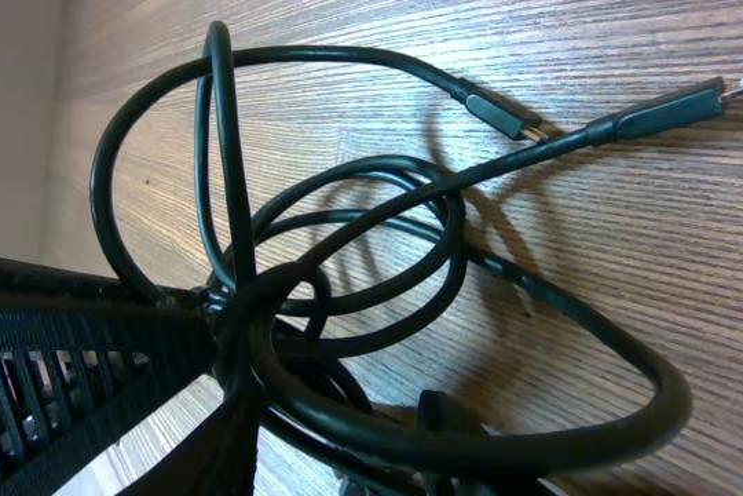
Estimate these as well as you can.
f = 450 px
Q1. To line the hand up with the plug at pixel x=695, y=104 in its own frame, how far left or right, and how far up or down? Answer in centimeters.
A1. right by 8.4cm; up by 5.8cm

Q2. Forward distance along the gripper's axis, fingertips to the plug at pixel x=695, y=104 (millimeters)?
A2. ~38mm

